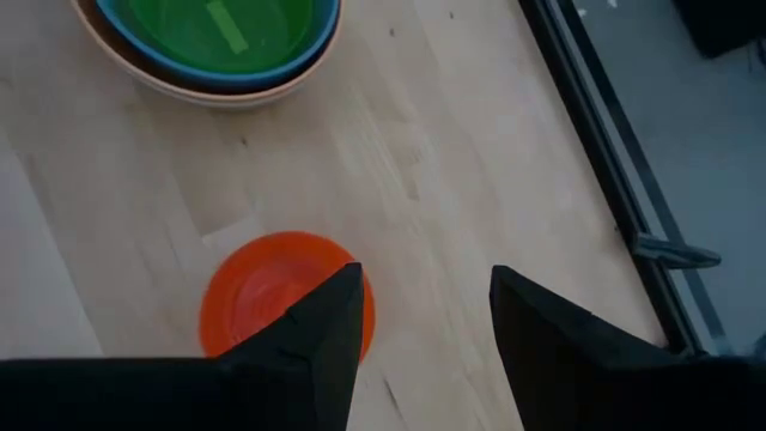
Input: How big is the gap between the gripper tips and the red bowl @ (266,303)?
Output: 22.6 cm
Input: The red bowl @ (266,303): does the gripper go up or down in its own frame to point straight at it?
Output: down
